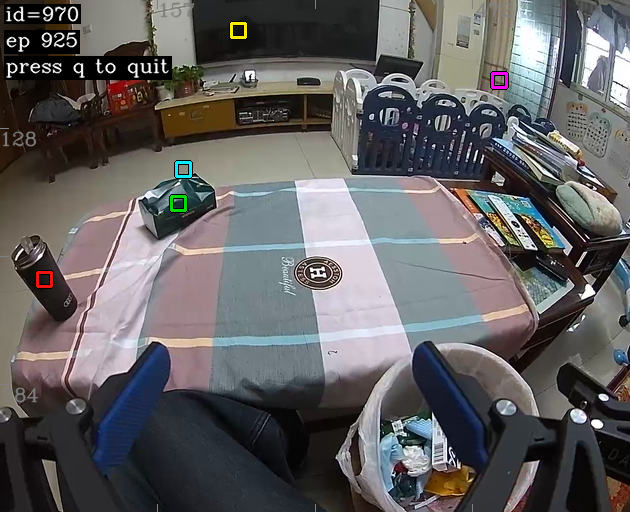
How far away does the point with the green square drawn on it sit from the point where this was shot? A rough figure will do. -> 0.58 m.
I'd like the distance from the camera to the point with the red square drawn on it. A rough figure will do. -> 0.34 m.
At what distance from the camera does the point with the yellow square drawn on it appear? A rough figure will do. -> 2.02 m.
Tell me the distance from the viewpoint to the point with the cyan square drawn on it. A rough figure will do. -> 1.93 m.
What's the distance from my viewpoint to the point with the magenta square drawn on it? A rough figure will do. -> 2.20 m.
